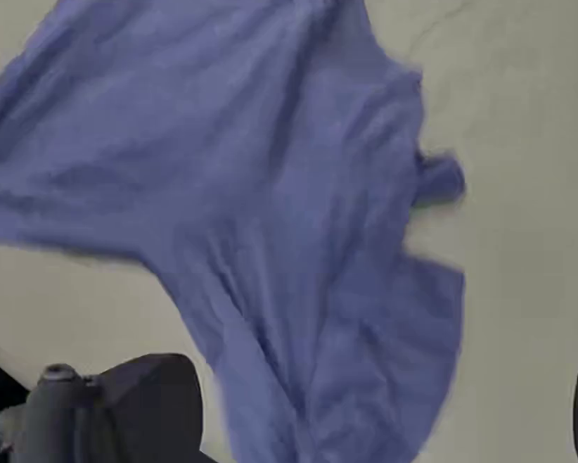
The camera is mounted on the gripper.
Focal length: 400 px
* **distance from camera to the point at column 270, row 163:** 31 centimeters
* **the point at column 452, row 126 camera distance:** 32 centimeters
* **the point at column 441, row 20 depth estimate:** 38 centimeters
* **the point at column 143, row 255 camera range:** 30 centimeters
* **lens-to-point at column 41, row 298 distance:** 30 centimeters
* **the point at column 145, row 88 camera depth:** 38 centimeters
